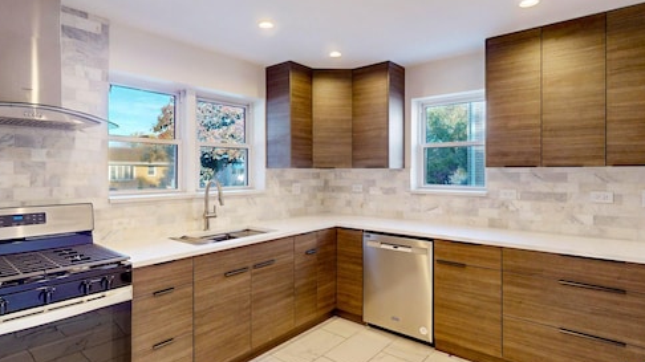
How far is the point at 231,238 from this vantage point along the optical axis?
121 inches

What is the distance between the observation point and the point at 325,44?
3.02m

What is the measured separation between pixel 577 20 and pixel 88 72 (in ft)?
10.8

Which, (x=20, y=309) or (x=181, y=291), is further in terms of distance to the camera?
(x=181, y=291)

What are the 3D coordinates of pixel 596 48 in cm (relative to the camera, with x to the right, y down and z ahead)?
(180, -88, 252)

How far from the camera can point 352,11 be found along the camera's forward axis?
2397 mm

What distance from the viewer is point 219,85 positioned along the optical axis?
3169 mm

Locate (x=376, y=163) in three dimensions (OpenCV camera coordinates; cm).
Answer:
(50, -17, 357)

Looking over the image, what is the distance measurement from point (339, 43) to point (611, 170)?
7.21ft

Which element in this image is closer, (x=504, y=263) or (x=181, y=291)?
(x=181, y=291)

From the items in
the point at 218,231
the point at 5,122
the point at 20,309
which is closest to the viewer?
the point at 20,309

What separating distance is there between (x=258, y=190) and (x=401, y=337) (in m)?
1.82

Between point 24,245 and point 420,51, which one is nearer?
point 24,245

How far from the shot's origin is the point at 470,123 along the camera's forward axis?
11.5 feet

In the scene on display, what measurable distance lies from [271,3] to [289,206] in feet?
7.01

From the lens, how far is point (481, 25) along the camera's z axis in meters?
2.69

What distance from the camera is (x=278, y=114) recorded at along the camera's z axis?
3549 millimetres

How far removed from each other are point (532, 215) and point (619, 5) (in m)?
1.53

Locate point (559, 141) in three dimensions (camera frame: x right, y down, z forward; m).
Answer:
(1.64, -0.28, 2.67)

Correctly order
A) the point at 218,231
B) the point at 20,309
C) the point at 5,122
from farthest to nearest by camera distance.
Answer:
1. the point at 218,231
2. the point at 5,122
3. the point at 20,309

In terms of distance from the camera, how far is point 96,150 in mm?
2339

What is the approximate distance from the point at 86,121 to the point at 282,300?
6.15 ft

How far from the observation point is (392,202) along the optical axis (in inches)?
150
